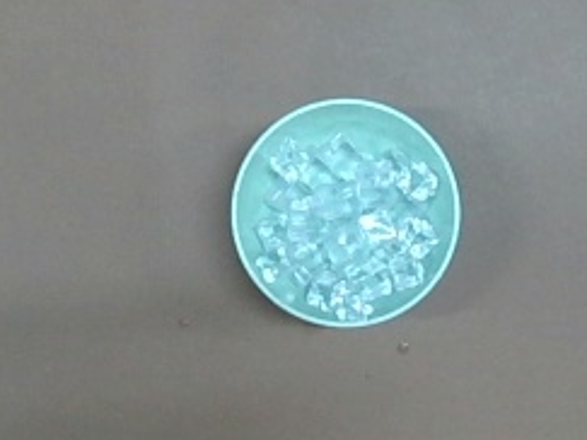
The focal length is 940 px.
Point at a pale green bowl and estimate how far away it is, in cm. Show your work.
Position in the image: (373, 126)
Opposite edges: (233, 213), (460, 213)
Apparent span = 460 - 233 = 227 px
Real span ≈ 13.5 cm
Depth = focal length * real span / apparent span = 940 * 13.5 / 227 = 55.9 cm
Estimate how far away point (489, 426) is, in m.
0.62
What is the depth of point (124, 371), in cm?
60.6
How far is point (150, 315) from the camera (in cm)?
60.4
